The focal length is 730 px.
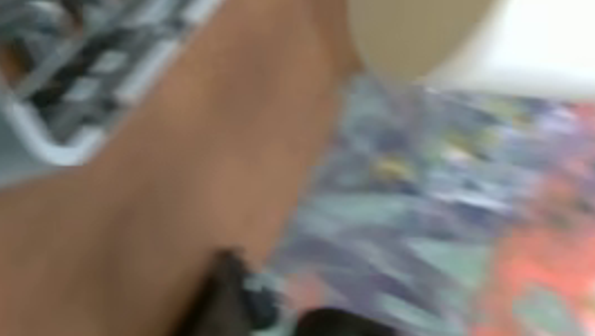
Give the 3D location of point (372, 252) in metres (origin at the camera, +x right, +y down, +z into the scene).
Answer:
(0.111, 0.129, 1.119)

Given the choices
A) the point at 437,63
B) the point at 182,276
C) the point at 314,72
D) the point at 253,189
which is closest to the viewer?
the point at 437,63

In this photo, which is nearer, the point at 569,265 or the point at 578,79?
the point at 578,79

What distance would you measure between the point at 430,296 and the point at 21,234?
32.05 inches

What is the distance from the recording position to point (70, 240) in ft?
1.481

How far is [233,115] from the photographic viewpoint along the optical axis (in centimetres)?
68.1

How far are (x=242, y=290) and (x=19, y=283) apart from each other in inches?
9.26

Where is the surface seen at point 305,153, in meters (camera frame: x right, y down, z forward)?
(0.007, -0.015, 0.824)

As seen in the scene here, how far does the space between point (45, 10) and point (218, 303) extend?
260 mm

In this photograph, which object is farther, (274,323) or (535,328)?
(535,328)

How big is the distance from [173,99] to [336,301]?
2.185 feet

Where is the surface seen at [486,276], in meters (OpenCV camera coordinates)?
(0.274, 0.161, 1.087)

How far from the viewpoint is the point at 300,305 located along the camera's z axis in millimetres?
1198

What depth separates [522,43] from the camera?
0.516 feet

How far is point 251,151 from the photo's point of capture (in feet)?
2.305

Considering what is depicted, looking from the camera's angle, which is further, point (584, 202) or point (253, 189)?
point (584, 202)

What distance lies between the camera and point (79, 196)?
0.466 m

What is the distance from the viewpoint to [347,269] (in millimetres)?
1146

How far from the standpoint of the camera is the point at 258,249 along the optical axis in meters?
0.682

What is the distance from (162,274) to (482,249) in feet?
2.130

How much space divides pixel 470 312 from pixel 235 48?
61.6 centimetres

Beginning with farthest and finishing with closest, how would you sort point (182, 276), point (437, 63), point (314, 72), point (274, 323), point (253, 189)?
point (314, 72), point (253, 189), point (274, 323), point (182, 276), point (437, 63)

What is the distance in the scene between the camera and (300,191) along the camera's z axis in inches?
31.22
